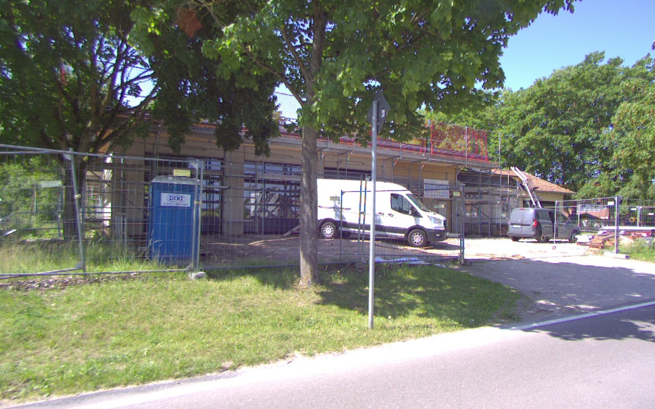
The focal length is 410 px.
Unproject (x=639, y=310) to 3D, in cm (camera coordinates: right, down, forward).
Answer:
(499, 163, 654)

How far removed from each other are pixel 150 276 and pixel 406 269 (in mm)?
4979

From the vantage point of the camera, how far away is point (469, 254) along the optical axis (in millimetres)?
12354

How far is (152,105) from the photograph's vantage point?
1104 cm

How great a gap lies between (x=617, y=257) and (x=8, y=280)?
1566 centimetres

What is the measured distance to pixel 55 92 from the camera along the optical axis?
10.3m

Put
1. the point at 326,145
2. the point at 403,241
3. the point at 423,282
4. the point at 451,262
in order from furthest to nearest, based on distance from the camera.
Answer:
the point at 326,145
the point at 403,241
the point at 451,262
the point at 423,282

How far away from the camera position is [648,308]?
6.65 m

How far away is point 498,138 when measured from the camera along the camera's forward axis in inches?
1580

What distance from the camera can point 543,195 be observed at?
33.8m

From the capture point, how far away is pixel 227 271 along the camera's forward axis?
7.30m

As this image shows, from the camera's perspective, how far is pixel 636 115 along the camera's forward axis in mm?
15303

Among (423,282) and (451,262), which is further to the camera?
(451,262)

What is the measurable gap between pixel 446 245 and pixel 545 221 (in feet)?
27.2

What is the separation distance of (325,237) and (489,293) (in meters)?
9.72

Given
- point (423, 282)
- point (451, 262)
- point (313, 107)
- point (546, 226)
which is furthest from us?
point (546, 226)

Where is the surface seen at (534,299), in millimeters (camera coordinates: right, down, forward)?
(3633, 1619, 7190)

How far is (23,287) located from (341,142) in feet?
51.5

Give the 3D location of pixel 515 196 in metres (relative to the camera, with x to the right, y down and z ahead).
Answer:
(14.51, -0.61, 31.74)

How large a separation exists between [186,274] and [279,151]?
14.7m

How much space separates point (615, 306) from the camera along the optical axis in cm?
670

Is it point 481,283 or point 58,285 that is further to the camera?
point 481,283

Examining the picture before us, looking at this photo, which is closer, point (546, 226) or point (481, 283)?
point (481, 283)
